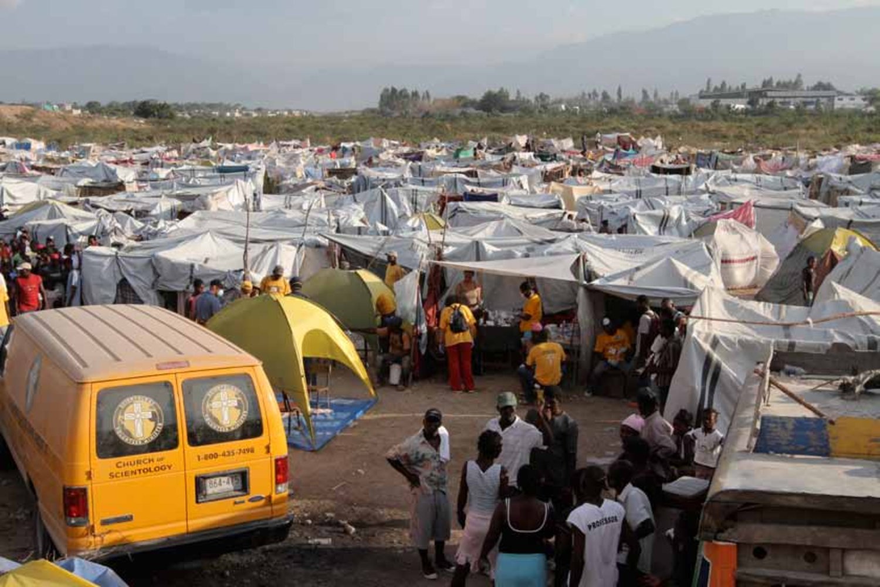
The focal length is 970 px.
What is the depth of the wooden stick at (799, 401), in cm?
549.6
